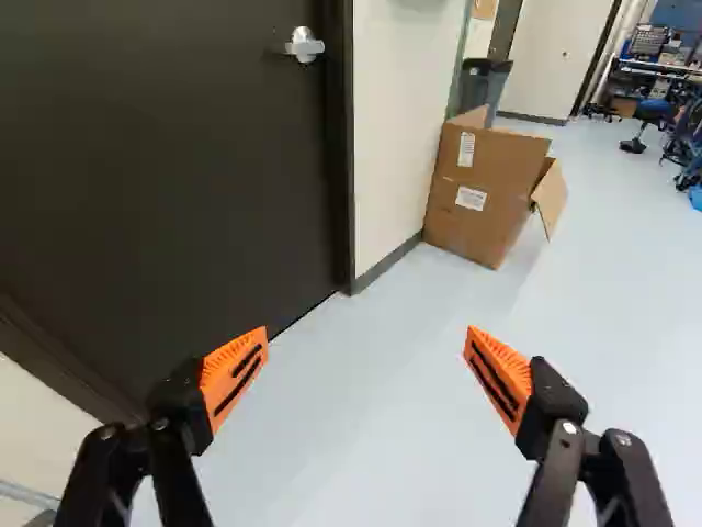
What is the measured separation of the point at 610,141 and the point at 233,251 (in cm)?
556.3

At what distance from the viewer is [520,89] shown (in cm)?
432.7

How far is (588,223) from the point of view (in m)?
1.903

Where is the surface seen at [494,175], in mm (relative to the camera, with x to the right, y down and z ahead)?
(641, -480, 1256)

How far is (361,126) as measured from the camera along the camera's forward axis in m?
0.884

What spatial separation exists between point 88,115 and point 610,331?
187.0cm

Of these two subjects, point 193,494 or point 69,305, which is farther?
point 69,305

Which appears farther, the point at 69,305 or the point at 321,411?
the point at 321,411

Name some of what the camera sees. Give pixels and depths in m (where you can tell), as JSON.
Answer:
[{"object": "blue chair", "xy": [656, 107]}, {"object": "brown box", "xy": [489, 191], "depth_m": 1.306}, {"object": "loaded table", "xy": [654, 69]}, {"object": "wall", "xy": [397, 133], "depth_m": 1.054}, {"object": "dark bin", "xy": [482, 86]}]

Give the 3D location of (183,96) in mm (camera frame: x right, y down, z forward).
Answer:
(-389, -390, 559)

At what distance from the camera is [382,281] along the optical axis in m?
1.375

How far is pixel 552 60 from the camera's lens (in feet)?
12.971

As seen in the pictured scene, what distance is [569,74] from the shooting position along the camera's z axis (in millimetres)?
3961

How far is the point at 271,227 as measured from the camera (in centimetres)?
87.4

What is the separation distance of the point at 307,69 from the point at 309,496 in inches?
46.57

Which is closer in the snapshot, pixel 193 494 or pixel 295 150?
pixel 193 494

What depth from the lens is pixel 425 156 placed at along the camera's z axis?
51.14 inches

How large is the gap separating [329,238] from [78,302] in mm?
778
